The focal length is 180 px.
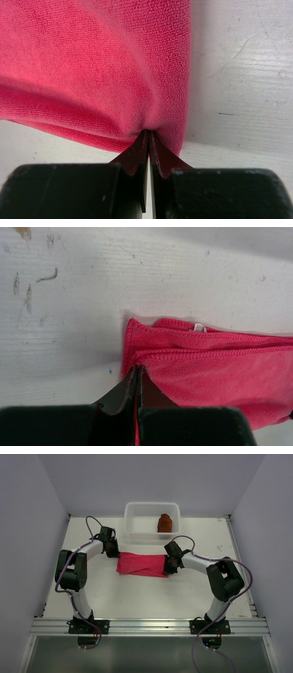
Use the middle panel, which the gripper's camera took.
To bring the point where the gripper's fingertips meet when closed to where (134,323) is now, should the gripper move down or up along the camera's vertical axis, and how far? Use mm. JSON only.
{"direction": "up", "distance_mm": 36}

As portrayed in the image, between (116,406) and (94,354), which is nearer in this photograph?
(116,406)

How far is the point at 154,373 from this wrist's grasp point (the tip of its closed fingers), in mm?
21

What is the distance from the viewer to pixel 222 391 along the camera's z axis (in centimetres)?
20.7

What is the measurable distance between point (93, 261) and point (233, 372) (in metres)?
0.182

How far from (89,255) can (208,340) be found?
0.124 meters

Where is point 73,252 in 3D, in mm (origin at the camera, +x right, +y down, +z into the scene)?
(-52, -58, 120)

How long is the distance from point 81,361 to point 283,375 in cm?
25.4

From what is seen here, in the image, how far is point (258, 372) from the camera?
0.712 ft

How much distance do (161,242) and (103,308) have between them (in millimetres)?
68

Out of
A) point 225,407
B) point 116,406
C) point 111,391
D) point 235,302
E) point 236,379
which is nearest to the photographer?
point 225,407

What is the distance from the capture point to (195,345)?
16.9cm

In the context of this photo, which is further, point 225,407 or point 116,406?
point 116,406

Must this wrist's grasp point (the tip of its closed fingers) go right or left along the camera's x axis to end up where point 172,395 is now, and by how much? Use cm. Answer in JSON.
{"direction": "right", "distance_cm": 3.1}

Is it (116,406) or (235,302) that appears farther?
(235,302)

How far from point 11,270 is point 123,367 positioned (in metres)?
0.107

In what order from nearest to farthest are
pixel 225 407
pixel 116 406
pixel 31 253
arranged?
pixel 225 407 < pixel 116 406 < pixel 31 253

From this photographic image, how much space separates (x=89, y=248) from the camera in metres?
0.122

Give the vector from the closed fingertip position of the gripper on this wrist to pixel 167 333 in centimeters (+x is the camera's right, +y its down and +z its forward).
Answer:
(2.4, -2.9, 0.6)

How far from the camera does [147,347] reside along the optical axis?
159mm

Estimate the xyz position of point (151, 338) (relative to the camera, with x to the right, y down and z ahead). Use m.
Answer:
(0.002, 0.000, 0.155)

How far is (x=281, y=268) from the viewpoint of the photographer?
0.609ft

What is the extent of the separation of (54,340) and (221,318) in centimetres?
15.6

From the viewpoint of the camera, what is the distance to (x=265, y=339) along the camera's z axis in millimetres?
205

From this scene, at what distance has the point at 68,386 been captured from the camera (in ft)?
0.506

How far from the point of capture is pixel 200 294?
16.5 centimetres

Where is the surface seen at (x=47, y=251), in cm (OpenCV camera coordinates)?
(-6.7, -5.7, 11.5)
